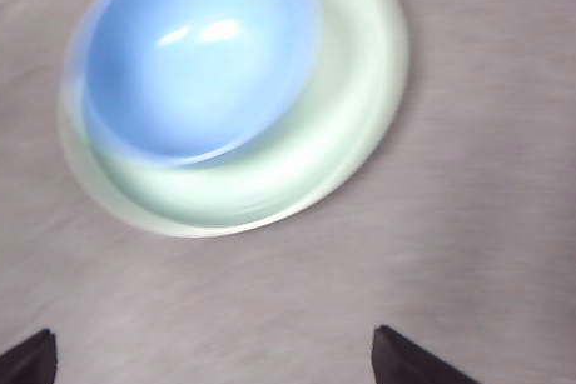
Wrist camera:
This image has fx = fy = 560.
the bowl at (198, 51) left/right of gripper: left
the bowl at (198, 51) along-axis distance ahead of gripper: 29 cm
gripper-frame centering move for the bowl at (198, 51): left: 1 cm; up: 3 cm
